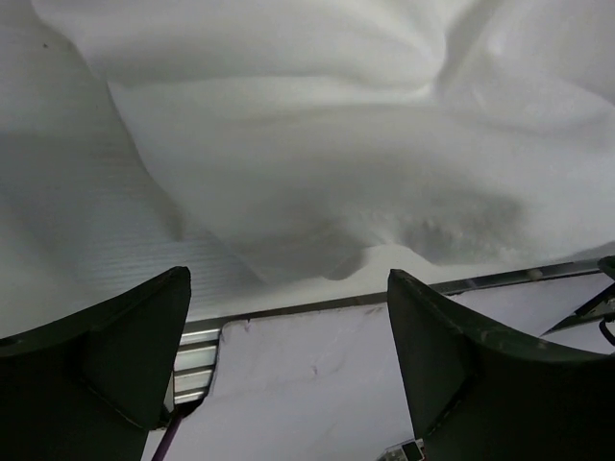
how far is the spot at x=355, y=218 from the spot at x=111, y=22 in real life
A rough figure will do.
0.12 m.

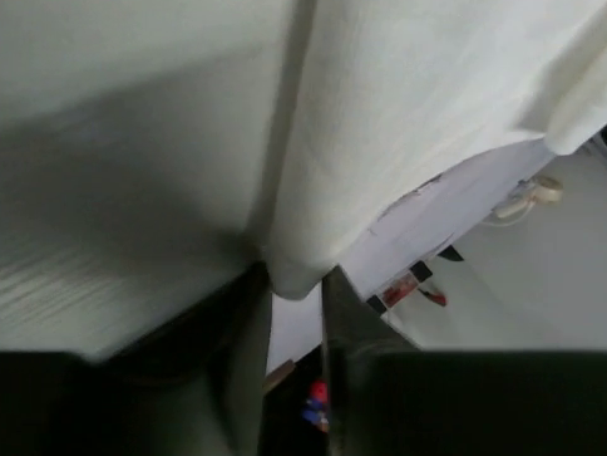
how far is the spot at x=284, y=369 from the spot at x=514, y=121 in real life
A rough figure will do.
0.55 m.

